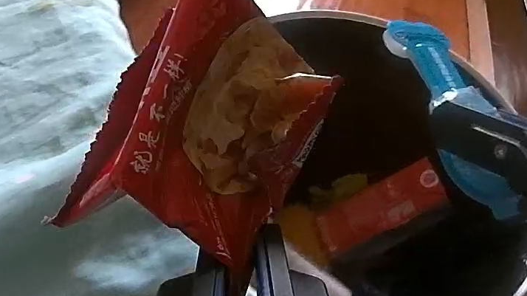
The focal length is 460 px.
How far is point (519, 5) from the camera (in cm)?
71.4
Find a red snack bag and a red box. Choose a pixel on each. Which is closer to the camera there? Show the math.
Red snack bag: at (215, 119), depth: about 10.7 cm
Red box: at (390, 202), depth: about 26.8 cm
Comparison: 10.7 < 26.8
Closer: red snack bag
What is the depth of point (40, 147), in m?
0.161
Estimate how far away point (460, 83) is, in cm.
18.2
